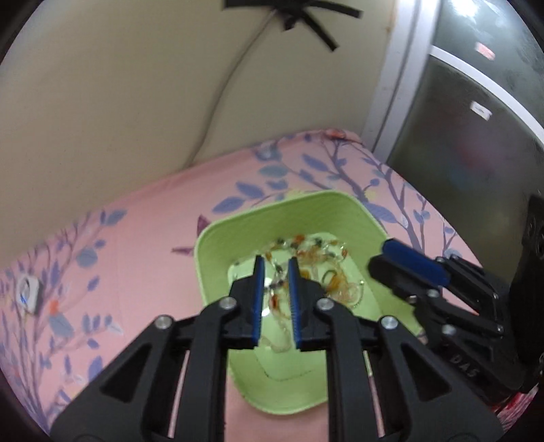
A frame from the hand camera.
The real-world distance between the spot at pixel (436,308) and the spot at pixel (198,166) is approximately 32 centimeters.
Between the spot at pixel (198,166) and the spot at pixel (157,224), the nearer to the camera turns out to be the spot at pixel (157,224).
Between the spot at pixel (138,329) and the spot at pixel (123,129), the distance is 23 centimeters.
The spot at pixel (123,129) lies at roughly 19 centimeters from the camera.
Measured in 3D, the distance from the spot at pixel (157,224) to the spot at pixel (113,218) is 9 centimeters.
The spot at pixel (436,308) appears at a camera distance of 8 centimeters.
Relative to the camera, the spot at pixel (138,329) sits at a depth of 16 centimeters.
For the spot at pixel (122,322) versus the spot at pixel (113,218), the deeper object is the spot at pixel (113,218).
